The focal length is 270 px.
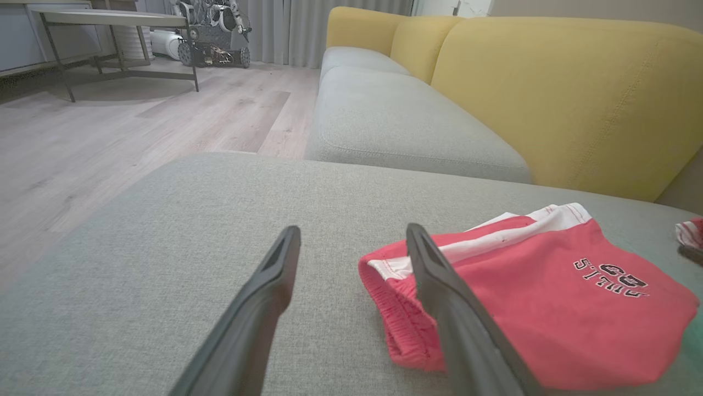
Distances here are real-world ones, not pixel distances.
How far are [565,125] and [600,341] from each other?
629 millimetres

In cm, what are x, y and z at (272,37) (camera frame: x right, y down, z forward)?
(-95.8, -208.1, 319.7)

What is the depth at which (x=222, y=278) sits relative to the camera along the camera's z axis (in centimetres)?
22.4

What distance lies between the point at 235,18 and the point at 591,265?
3493 millimetres

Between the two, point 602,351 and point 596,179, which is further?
point 596,179

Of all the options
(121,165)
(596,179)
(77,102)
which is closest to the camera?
(596,179)

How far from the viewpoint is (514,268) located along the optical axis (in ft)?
0.706

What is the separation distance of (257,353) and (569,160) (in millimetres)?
791

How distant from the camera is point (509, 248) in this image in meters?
0.239

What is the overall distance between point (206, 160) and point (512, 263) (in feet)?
1.380

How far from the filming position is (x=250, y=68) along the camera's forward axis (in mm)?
2905

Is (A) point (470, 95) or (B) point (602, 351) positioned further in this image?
(A) point (470, 95)

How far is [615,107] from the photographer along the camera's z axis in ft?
1.737

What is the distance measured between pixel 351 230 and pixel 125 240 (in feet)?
0.727

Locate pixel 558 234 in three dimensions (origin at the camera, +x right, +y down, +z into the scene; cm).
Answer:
(22.4, 2.6, 28.5)

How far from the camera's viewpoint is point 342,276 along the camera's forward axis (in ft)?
0.777

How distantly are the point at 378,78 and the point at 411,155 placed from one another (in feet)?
2.418

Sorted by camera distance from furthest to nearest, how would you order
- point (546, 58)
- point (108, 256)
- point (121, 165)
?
point (121, 165), point (546, 58), point (108, 256)

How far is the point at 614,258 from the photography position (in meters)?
0.271

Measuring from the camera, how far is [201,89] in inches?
78.61

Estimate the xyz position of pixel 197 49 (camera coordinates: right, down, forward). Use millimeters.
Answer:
(-1527, -1592, 2598)

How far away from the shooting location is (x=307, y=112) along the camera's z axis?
1.861 meters

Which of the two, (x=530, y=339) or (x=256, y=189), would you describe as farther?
(x=256, y=189)
